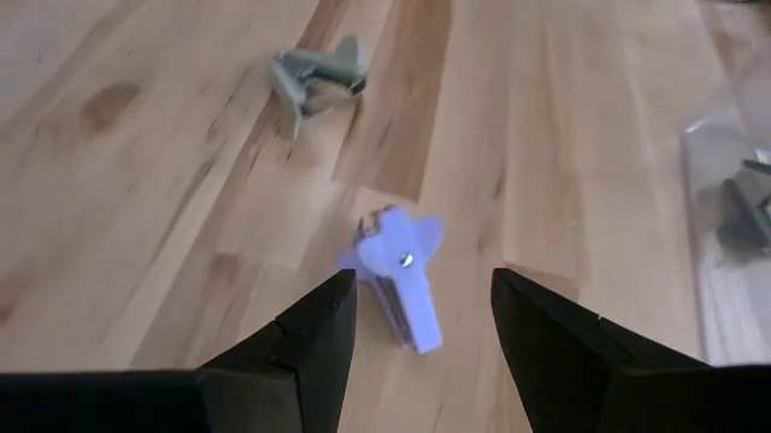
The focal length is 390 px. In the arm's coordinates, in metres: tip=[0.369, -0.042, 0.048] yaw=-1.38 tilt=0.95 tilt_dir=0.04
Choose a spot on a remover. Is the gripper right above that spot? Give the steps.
Remover: at (400, 271)
Going straight down, the gripper lands at: (403, 320)
Gap right in the image ≈ -0.003 m
Gap up in the image ≈ 0.014 m
Image right, in the arm's axes = (cos(yaw), sin(yaw)) = (cos(-1.38), sin(-1.38)) = (0.190, -0.982)
Image up, in the arm's axes = (-sin(yaw), cos(yaw)) = (0.982, 0.190)
Move = gap right * image right + gap up * image up = -0.003 * (0.190, -0.982) + 0.014 * (0.982, 0.190) = (0.013, 0.006) m
Goal = tip + move = (0.369, -0.042) + (0.013, 0.006) = (0.382, -0.036) m
Distance to move = sqrt(0.013^2 + 0.006^2) = 0.014 m
Lined up (within 0.02 m)? 0.014 < 0.02, so yes
